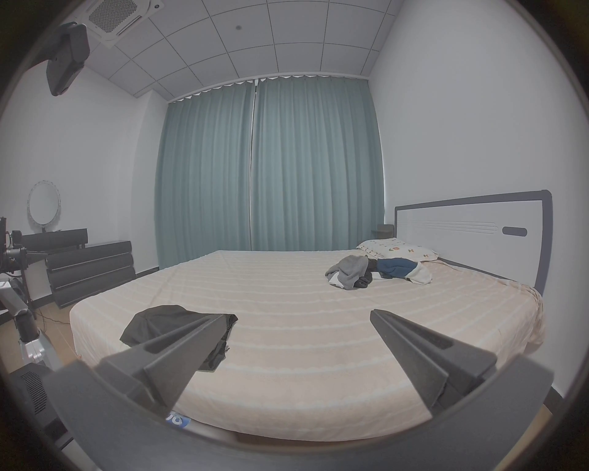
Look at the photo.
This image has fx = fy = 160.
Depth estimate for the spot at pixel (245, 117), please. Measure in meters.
It's about 1.81 metres away.
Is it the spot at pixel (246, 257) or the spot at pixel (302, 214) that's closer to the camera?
Looks like the spot at pixel (246, 257).
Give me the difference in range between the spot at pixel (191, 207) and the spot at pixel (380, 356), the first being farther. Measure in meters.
It's 1.66 metres farther away.
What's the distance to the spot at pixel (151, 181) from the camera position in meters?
Its depth is about 1.84 metres.
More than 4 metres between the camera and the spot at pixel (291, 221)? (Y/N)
N
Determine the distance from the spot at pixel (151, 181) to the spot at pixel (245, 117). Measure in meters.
They're about 1.69 metres apart.
